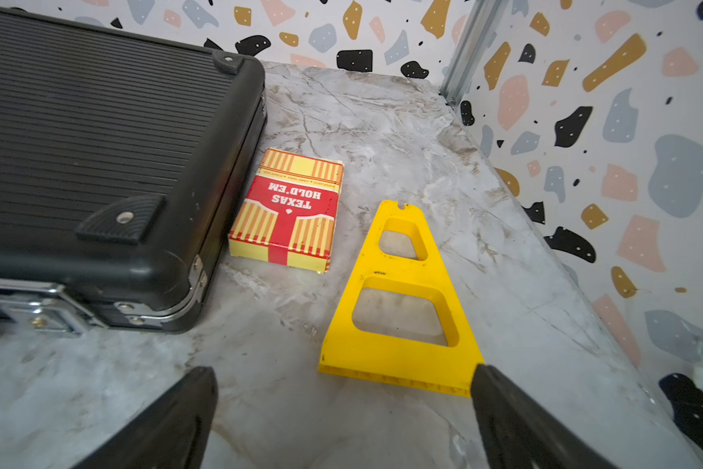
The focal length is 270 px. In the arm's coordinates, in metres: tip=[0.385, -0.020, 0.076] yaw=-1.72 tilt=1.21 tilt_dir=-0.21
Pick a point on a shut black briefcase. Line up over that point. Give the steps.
Shut black briefcase: at (90, 152)
Spot straight below the gripper: (329, 417)
Gap right in the picture ~ -0.136 m
Gap up in the picture ~ 0.093 m
Picture right, in the arm's axes = (cos(yaw), sin(yaw)) = (cos(-1.72), sin(-1.72)) = (-0.149, -0.989)
Picture up, in the arm's axes = (-sin(yaw), cos(yaw)) = (0.989, -0.149)
Move = gap right * picture right + gap up * picture up = -0.136 * (-0.149, -0.989) + 0.093 * (0.989, -0.149) = (0.112, 0.121) m
Goal = tip + move = (0.385, -0.020) + (0.112, 0.121) = (0.497, 0.101) m
Distance to move = sqrt(0.112**2 + 0.121**2) = 0.165 m
Lined up already (within 0.02 m)? 0.165 >= 0.02, so no
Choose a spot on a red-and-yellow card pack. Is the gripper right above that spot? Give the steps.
Red-and-yellow card pack: at (288, 210)
Spot straight below the gripper: (329, 417)
Gap right in the picture ~ -0.037 m
Gap up in the picture ~ 0.111 m
Picture right, in the arm's axes = (cos(yaw), sin(yaw)) = (cos(-1.72), sin(-1.72)) = (-0.149, -0.989)
Picture up, in the arm's axes = (-sin(yaw), cos(yaw)) = (0.989, -0.149)
Move = gap right * picture right + gap up * picture up = -0.037 * (-0.149, -0.989) + 0.111 * (0.989, -0.149) = (0.115, 0.020) m
Goal = tip + move = (0.385, -0.020) + (0.115, 0.020) = (0.500, 0.000) m
Distance to move = sqrt(0.115**2 + 0.020**2) = 0.117 m
Lined up (within 0.02 m)? 0.117 >= 0.02, so no
